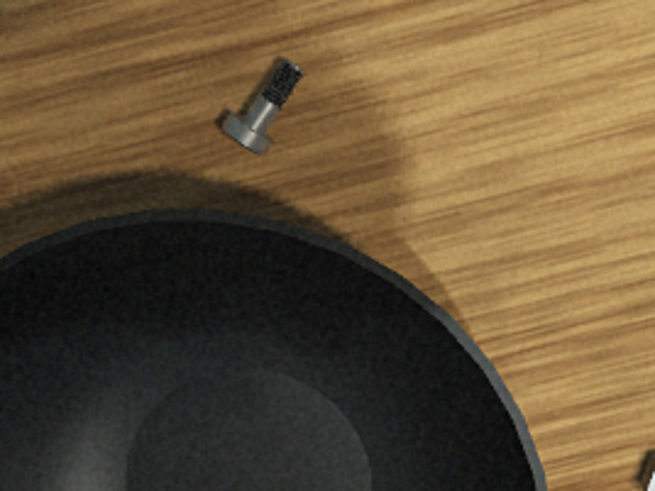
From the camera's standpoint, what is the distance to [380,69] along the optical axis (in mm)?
293

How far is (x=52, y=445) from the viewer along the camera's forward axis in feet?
1.02

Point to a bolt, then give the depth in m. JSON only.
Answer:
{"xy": [265, 111], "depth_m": 0.289}

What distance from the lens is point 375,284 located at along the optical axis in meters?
0.26

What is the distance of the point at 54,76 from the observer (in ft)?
1.01

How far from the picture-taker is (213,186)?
30.6 cm

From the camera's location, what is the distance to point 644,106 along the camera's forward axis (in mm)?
282

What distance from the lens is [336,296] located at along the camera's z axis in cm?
27.9

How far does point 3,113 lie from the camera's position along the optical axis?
1.025 ft
